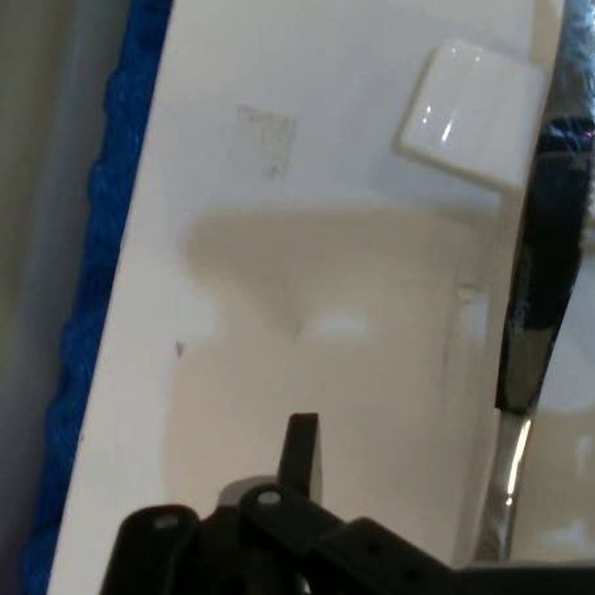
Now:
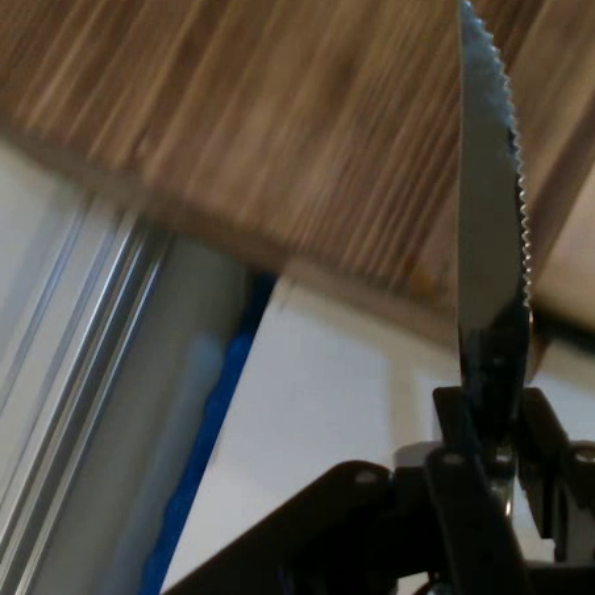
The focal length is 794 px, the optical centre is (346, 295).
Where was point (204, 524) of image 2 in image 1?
[204, 12]
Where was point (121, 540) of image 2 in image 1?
[43, 144]
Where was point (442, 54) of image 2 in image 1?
out of view
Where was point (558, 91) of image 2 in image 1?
out of view
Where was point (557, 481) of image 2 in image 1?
on the gripper
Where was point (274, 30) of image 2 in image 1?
out of view
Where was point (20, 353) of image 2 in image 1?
out of view
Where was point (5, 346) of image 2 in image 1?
out of view
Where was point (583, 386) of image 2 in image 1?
out of view
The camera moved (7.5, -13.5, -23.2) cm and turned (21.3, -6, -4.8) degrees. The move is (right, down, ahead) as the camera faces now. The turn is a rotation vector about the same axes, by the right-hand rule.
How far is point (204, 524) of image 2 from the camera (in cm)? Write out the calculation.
Same point in image 1: (204, 12)
Lens distortion: small
Corrected for the turn = (204, 12) rotated by (-21.3, 6, 4.8) degrees = (306, 313)
Disparity in y = 313 - 524 = -211 px
Pixels from centre = 313 - 295 = 18 px
Depth = (focal length · move down - pixels from centre · move ahead) / disparity = (794 · (-13.5) - 18 · (-23.2)) / (-211) = (-10719 - (-417.6)) / (-211) = -10301.4 / (-211) = 48.8 cm
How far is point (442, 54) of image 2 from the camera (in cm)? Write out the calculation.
Same point in image 1: out of view, so can't triangulate
Estimated depth ≈ 37.4 cm
